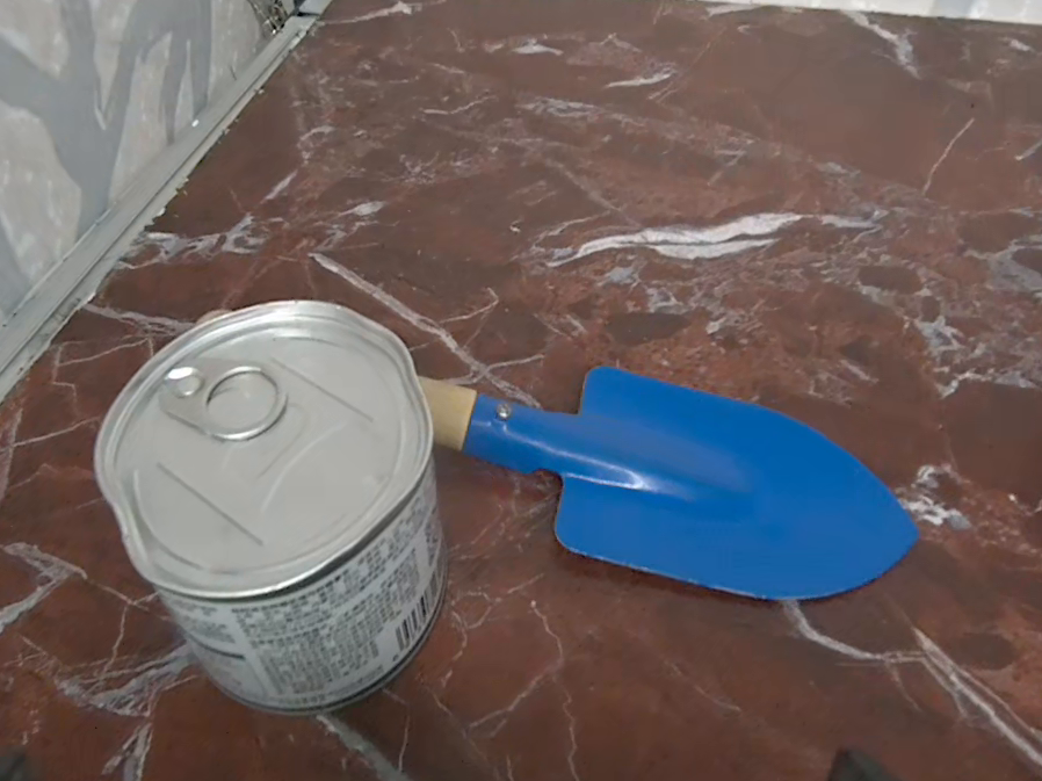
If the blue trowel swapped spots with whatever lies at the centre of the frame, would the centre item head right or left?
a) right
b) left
a)
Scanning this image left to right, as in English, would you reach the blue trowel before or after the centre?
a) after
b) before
a)
